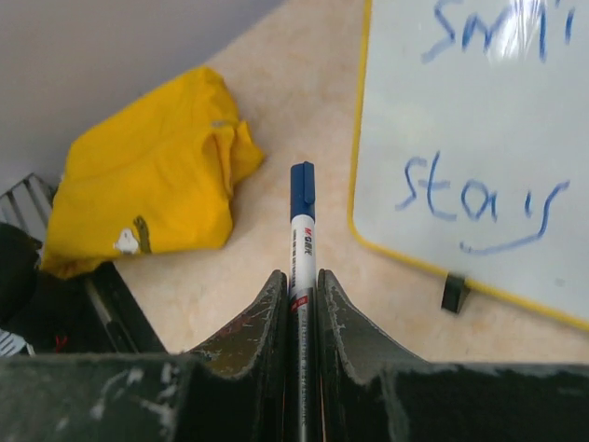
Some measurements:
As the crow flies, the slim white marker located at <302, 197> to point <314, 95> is 39.8 cm.
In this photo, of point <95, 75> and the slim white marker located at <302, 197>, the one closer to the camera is the slim white marker located at <302, 197>.
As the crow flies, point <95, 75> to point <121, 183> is 25.7 cm.
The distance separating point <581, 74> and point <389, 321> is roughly 22.3 cm.
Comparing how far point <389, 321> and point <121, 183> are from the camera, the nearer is point <389, 321>.
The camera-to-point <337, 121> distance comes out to 49.6 cm.
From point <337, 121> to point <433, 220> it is 22.8 cm.
